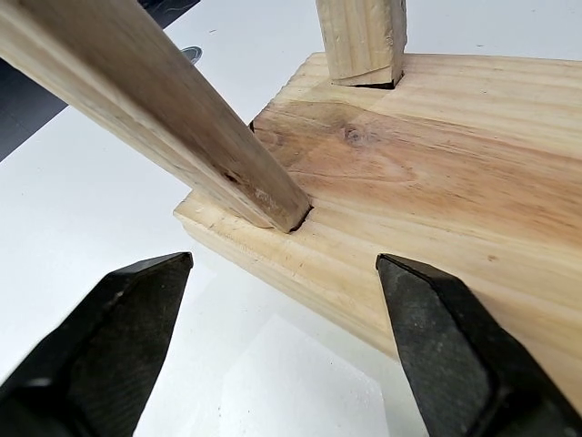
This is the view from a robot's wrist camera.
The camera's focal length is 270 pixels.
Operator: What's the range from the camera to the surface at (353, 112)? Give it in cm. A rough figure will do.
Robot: approximately 15 cm
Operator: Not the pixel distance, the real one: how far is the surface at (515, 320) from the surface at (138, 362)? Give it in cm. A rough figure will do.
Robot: approximately 11 cm
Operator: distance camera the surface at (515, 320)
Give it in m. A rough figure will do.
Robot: approximately 0.09 m
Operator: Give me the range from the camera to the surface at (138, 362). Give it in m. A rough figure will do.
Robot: approximately 0.07 m
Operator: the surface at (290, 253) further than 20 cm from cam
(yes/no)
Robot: no
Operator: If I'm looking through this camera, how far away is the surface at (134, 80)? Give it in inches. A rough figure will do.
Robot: approximately 3 in
